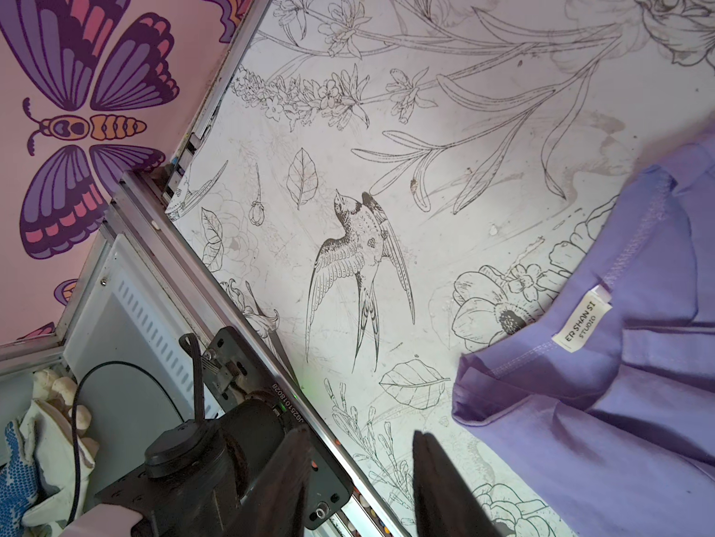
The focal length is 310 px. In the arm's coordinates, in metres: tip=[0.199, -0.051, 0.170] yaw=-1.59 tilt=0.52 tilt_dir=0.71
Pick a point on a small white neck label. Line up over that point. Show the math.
Small white neck label: pixel (593, 306)
Where the gripper would land: (436, 320)
Error right in the image ≈ 0.104 m
Error up in the image ≈ 0.018 m
Image right, in the arm's axes = (cos(yaw), sin(yaw)) = (cos(-1.59), sin(-1.59)) = (-0.019, -1.000)
Image up, in the arm's axes = (-sin(yaw), cos(yaw)) = (1.000, -0.019)
Move = error right * image right + error up * image up = 0.104 * (-0.019, -1.000) + 0.018 * (1.000, -0.019) = (0.016, -0.104) m
Target = tip + move = (0.199, -0.051) + (0.016, -0.104) = (0.215, -0.155) m
Distance to move = sqrt(0.016^2 + (-0.104)^2) = 0.105 m
Already lined up (within 0.02 m)? 0.105 >= 0.02, so no
